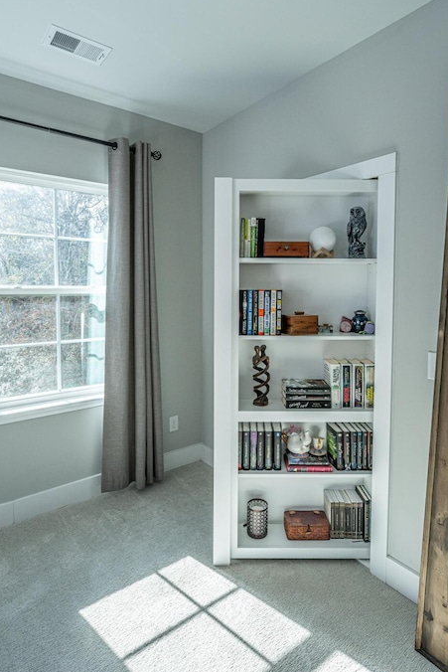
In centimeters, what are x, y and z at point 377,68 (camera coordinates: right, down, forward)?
(73, -127, 192)

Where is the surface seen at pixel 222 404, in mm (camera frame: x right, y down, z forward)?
(-7, 332, 2166)

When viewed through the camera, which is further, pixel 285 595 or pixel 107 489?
pixel 107 489

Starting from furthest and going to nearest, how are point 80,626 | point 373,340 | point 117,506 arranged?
point 117,506 > point 373,340 > point 80,626

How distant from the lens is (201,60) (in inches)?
85.7

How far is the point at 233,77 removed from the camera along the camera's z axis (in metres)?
2.36

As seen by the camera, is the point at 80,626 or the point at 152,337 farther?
the point at 152,337

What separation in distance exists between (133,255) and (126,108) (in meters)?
0.99

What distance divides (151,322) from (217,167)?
1253mm

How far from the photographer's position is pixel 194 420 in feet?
11.4

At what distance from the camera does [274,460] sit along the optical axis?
2.28 meters

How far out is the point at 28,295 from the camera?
8.55 ft

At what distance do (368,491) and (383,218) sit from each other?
141 cm

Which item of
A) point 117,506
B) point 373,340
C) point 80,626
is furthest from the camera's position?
point 117,506

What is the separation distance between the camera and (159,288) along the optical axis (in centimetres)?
313

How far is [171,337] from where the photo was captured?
3.26 m

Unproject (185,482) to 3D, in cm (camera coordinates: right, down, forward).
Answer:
(-27, 103, 314)

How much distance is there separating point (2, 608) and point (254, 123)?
292cm

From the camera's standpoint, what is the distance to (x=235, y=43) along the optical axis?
6.61 feet

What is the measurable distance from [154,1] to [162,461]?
268 cm

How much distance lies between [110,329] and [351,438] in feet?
5.29

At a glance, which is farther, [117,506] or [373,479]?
[117,506]

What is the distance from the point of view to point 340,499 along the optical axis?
2.29 m
